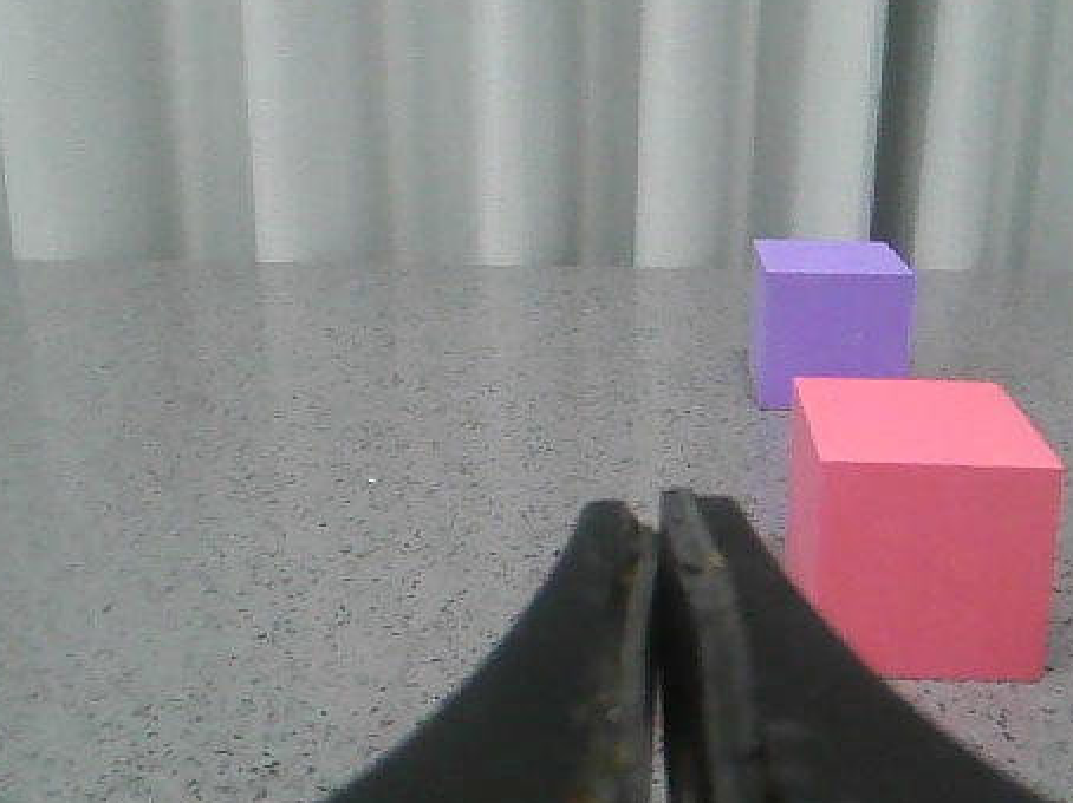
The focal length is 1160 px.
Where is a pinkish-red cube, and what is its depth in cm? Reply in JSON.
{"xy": [922, 480], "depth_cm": 29.0}
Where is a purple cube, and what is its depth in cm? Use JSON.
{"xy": [833, 303], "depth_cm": 47.3}
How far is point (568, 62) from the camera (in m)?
0.69
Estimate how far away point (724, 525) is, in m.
0.10
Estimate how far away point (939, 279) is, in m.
0.70
